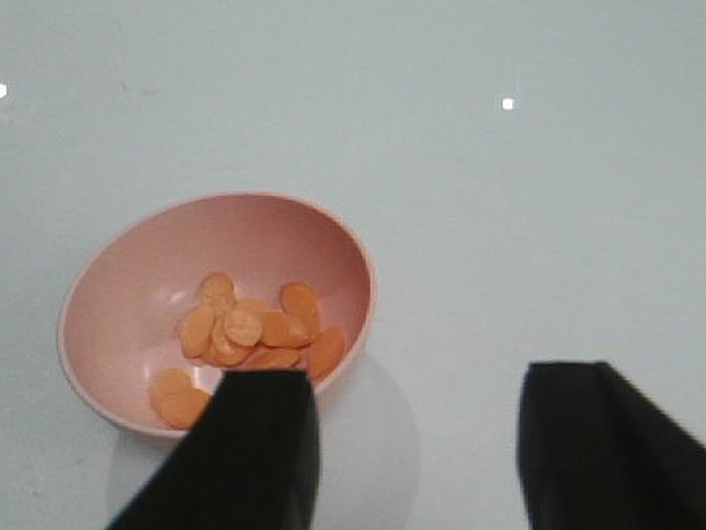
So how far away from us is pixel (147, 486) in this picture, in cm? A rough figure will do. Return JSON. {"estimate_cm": 9}
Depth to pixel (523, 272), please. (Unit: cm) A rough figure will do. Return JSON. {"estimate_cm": 41}
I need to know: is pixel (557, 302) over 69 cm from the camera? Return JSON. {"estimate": false}
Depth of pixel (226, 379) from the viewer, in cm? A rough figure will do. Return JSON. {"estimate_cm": 11}
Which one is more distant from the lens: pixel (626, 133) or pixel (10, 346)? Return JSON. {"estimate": "pixel (626, 133)"}
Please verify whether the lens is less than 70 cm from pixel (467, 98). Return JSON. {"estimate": true}
